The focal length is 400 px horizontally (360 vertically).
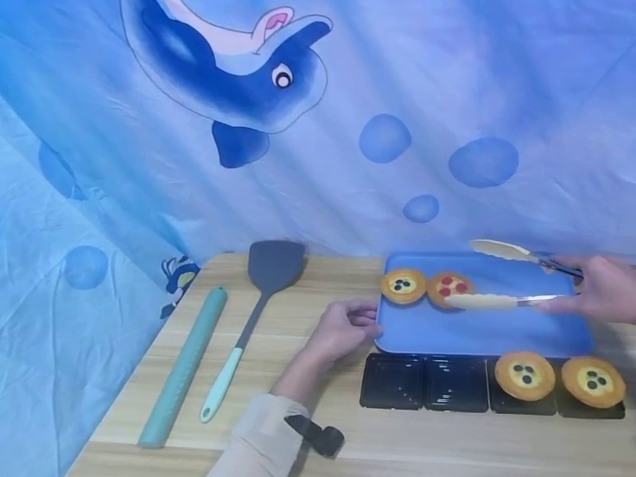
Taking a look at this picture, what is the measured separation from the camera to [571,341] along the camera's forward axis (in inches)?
19.62

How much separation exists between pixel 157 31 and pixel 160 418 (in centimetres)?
48.1

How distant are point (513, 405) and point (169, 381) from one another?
441mm

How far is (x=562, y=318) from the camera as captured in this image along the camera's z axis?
52.6 centimetres

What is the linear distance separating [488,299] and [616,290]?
150 millimetres

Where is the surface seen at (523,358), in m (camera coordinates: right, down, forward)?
(0.256, 0.169, 0.460)

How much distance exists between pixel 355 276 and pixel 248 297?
17.4cm

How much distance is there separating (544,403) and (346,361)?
265 millimetres

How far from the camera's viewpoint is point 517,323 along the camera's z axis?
54.4cm

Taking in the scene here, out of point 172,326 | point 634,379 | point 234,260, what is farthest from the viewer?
point 234,260

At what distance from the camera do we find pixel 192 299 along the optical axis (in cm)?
70.9

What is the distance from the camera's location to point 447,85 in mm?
421

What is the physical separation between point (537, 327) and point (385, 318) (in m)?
0.225

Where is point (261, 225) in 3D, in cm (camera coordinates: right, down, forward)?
(-9.1, -2.3, 71.0)

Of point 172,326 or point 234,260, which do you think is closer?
point 172,326

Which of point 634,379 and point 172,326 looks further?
point 172,326

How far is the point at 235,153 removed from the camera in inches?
23.13

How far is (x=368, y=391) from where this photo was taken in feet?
1.682

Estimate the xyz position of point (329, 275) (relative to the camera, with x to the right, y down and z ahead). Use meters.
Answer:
(0.020, 0.069, 0.695)

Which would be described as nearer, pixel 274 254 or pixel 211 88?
pixel 211 88

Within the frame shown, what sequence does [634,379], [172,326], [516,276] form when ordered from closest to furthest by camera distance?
1. [634,379]
2. [516,276]
3. [172,326]

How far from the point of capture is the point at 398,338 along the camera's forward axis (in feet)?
1.847

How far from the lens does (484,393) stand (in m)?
0.471
